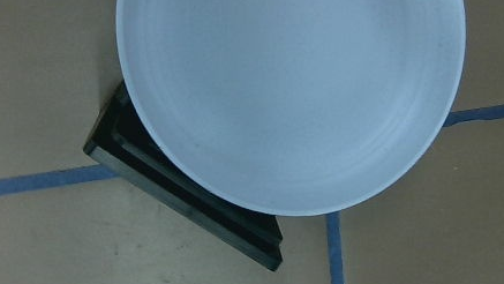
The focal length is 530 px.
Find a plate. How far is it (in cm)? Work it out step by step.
Position in the image: (292, 17)
Endpoints: (117, 27), (464, 27)
Apparent size = 464 - 117 = 347 px
Real size ≈ 19.5 cm
Depth = focal length · real size / apparent size = 530 · 19.5 / 347 = 29.8 cm
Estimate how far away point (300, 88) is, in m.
0.327
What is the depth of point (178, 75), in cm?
29.6
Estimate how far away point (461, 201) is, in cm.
40.1
